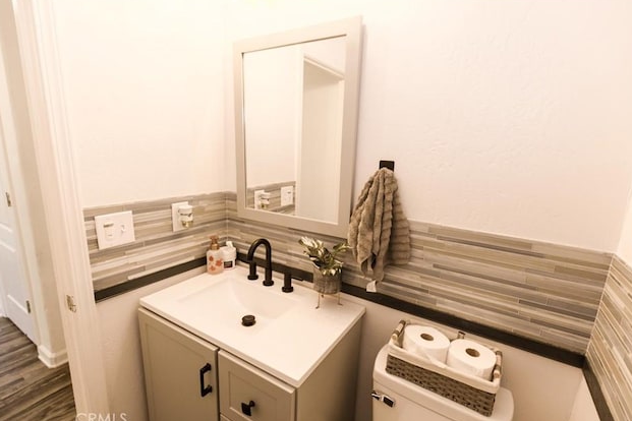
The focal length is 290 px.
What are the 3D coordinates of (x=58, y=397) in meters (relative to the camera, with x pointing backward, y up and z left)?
(-1.60, -1.02, 1.41)

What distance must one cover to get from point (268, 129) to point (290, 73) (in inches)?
10.0

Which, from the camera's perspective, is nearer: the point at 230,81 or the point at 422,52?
the point at 422,52

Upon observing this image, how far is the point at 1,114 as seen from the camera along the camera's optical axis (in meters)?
1.53

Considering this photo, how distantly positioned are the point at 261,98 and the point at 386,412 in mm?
1292

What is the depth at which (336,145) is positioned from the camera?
111 centimetres

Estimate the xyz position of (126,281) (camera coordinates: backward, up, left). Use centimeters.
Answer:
(-112, -27, 73)

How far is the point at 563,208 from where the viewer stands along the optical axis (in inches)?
31.2

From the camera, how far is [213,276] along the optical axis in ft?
4.51

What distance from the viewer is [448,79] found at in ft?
2.93

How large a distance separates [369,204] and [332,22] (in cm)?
65

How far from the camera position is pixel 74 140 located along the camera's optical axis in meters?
0.92

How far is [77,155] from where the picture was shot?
94cm

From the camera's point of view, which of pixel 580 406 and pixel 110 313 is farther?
pixel 110 313

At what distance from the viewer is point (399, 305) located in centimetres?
107

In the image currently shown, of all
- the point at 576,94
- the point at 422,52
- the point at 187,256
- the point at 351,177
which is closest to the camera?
the point at 576,94

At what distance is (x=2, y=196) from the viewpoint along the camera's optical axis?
177cm

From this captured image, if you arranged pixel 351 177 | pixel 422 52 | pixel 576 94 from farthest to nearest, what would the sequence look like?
1. pixel 351 177
2. pixel 422 52
3. pixel 576 94

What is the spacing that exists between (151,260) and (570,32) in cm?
154

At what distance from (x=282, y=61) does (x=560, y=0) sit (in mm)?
894

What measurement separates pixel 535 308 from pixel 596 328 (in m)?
0.13

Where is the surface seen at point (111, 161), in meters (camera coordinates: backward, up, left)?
(-1.02, 0.17, 0.72)

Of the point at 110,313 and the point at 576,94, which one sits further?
the point at 110,313
